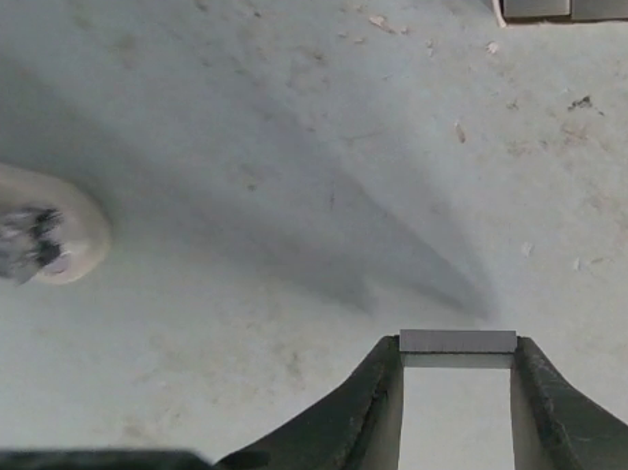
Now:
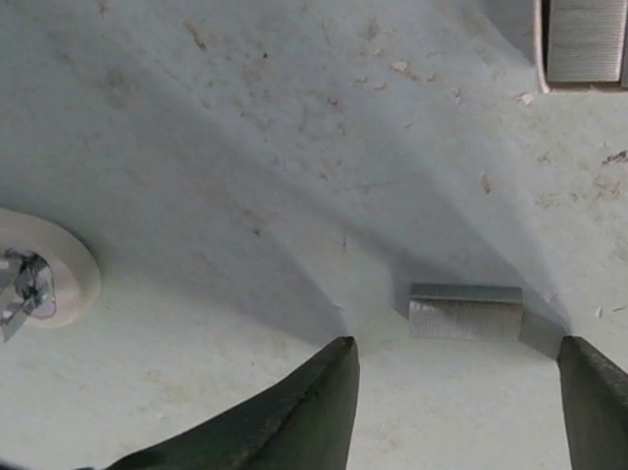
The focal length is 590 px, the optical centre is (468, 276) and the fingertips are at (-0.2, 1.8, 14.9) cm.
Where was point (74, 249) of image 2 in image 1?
[88, 208]
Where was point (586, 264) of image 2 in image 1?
[561, 213]
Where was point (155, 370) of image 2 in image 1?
[158, 334]
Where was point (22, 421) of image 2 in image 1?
[32, 391]
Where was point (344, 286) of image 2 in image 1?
[333, 242]
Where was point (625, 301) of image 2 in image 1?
[603, 252]
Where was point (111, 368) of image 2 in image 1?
[116, 332]
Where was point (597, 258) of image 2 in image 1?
[571, 207]
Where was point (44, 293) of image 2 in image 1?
[57, 247]
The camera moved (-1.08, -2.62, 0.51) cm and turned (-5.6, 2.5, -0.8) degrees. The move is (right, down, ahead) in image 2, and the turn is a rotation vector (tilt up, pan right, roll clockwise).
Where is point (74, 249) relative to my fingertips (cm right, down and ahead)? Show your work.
Same point in image 1: (88, 208)
Lens distortion: small
Without the rotation = (88, 208) rotated by (5.6, -2.5, 0.8) degrees = (45, 140)
Parallax in y = 140 − 249 = -109 px
Pixels from centre = 140 − 276 = -136 px
Depth = (focal length × move down − pixels from centre × move ahead) / parallax = (590 × (-2.62) − (-136) × 0.51) / (-109) = (-1545.8 − (-69.36)) / (-109) = -1476.44 / (-109) = 13.5 cm
Right of the camera = (x − centre x) × depth / focal length = (74 − 468) × 13.5 / 590 = -9.0 cm
Down from the camera = (y − centre y) × depth / focal length = (249 − 276) × 13.5 / 590 = -0.6 cm
From the fingertips = (right, down, depth) − fingertips = (-9.0, -0.6, 13.5) − (-0.2, 1.8, 14.9) = (-8.8, -2.4, -1.4) cm
Between the fingers? no
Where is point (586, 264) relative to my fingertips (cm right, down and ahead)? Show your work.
Same point in image 1: (561, 213)
Lens distortion: small
Without the rotation = (561, 213) rotated by (5.6, -2.5, 0.8) degrees = (537, 156)
Parallax in y = 156 − 264 = -108 px
Pixels from centre = 156 − 276 = -120 px
Depth = (focal length × move down − pixels from centre × move ahead) / parallax = (590 × (-2.62) − (-120) × 0.51) / (-108) = (-1545.8 − (-61.2)) / (-108) = -1484.6 / (-108) = 13.7 cm
Right of the camera = (x − centre x) × depth / focal length = (586 − 468) × 13.7 / 590 = 2.7 cm
Down from the camera = (y − centre y) × depth / focal length = (264 − 276) × 13.7 / 590 = -0.3 cm
From the fingertips = (right, down, depth) − fingertips = (2.7, -0.3, 13.7) − (-0.2, 1.8, 14.9) = (2.9, -2.1, -1.2) cm
Between the fingers? no
